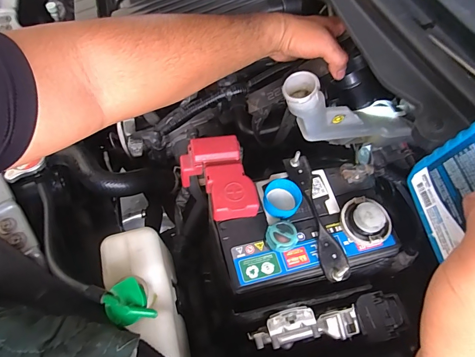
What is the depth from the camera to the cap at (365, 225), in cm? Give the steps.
Edge pixels: (340, 222), (391, 222)
Actual span across the view ~ 5.6 cm
Span in pixels = 391 - 340 = 51 px
Focal length ~ 340 px
Distance = focal length * actual span / span in pixels = 340 * 5.6 / 51 = 37.3 cm
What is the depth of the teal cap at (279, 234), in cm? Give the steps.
Edge pixels: (265, 236), (298, 236)
Actual span across the view ~ 3.5 cm
Span in pixels = 298 - 265 = 33 px
Distance = focal length * actual span / span in pixels = 340 * 3.5 / 33 = 36.1 cm
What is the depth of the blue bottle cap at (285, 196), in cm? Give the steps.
Edge pixels: (282, 178), (282, 219)
Actual span across the view ~ 4.6 cm
Span in pixels = 219 - 178 = 41 px
Distance = focal length * actual span / span in pixels = 340 * 4.6 / 41 = 38.1 cm
